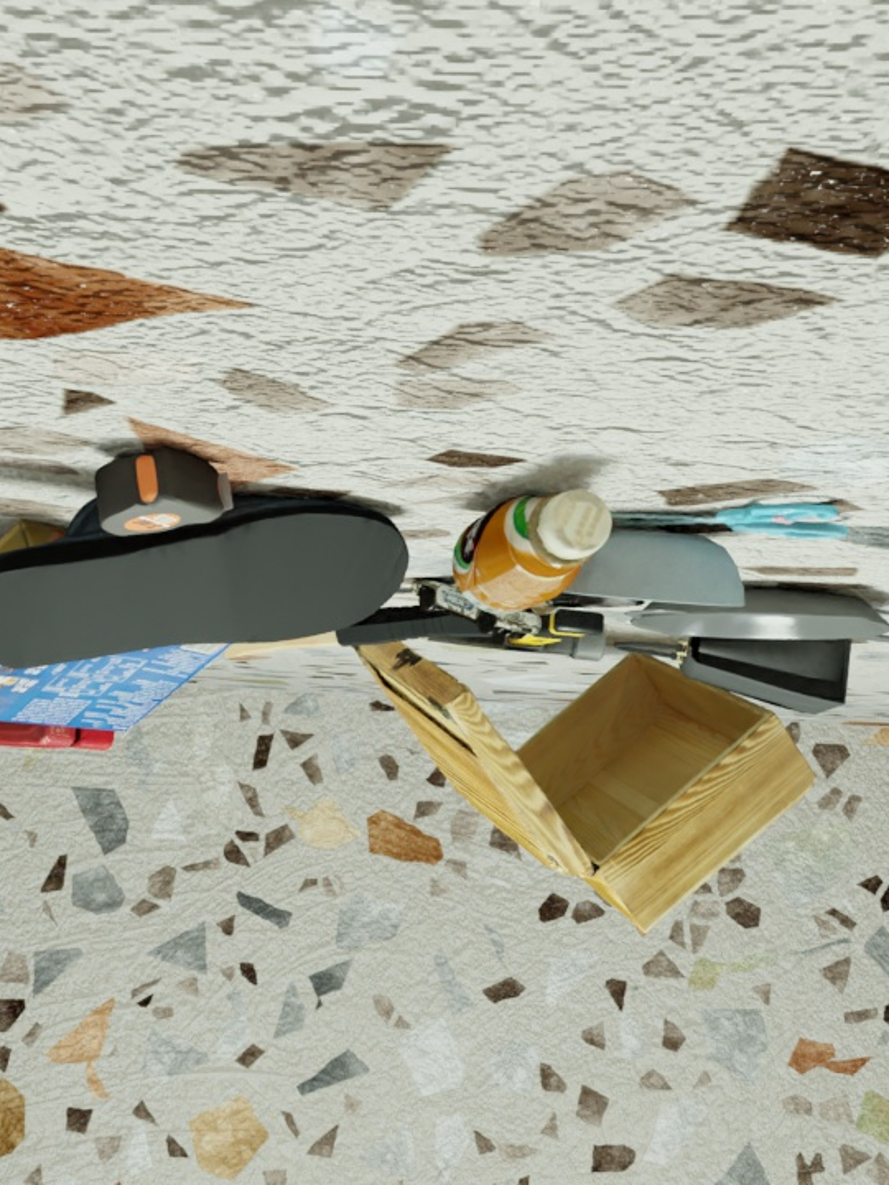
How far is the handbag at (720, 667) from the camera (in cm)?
138.9
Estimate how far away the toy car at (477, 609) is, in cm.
117.9
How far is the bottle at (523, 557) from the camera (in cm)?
80.4
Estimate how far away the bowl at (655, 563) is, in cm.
88.7
